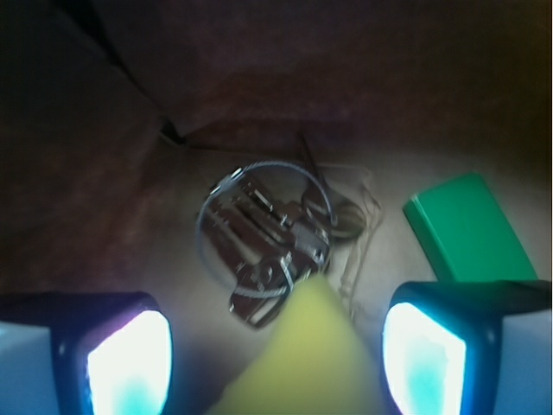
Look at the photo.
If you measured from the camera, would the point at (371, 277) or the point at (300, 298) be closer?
It's the point at (300, 298).
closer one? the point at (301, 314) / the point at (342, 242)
I'd say the point at (301, 314).
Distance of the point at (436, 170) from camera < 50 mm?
no
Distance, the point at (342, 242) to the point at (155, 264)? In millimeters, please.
82 mm or so.
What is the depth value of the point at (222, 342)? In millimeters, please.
Its depth is about 113 mm.
